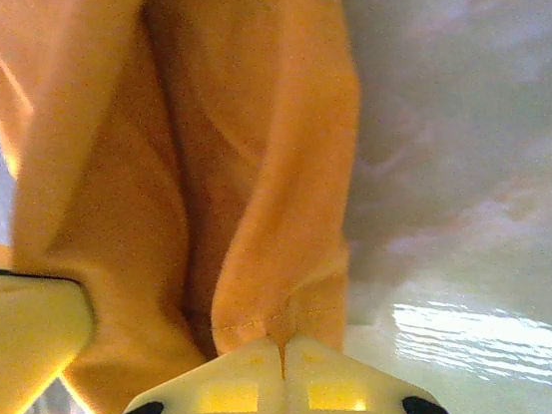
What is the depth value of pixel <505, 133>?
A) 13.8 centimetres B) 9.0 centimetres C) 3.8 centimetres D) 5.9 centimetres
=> B
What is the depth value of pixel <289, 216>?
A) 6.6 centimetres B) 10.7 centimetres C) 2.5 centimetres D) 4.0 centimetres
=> B
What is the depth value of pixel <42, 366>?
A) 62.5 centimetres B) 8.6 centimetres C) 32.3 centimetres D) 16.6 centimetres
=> B
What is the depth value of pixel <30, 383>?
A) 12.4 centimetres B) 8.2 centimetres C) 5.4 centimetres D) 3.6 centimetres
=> B
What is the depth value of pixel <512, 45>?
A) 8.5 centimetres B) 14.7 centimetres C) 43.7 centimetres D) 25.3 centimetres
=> A
